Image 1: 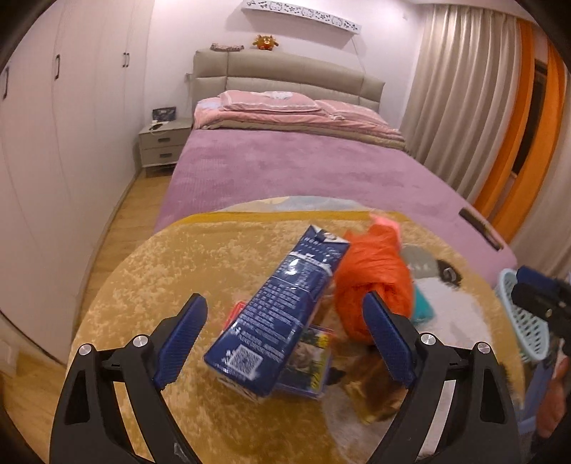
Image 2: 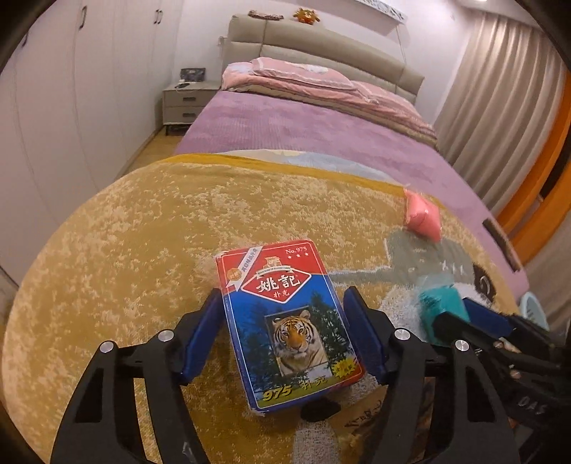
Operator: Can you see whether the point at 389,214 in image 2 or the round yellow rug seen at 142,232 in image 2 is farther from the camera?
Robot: point at 389,214 in image 2
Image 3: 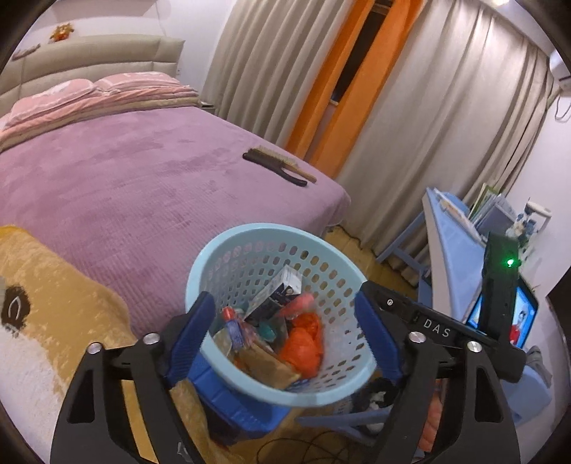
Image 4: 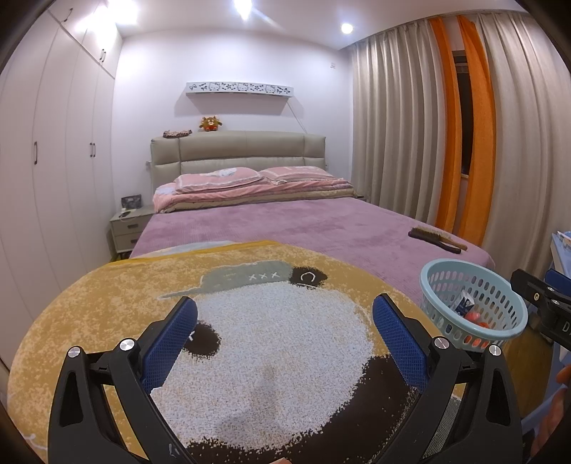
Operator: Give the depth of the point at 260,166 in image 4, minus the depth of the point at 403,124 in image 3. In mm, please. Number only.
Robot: 889
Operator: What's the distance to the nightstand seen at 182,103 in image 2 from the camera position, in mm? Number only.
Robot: 1416
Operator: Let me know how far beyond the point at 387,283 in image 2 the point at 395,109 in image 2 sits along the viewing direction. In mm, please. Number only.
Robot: 1132
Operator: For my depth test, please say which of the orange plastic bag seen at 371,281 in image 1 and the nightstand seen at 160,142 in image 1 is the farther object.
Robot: nightstand
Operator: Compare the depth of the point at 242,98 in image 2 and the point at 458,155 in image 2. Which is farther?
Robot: point at 458,155 in image 2
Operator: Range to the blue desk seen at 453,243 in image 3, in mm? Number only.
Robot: 612
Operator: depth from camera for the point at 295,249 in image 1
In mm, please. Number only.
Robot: 159
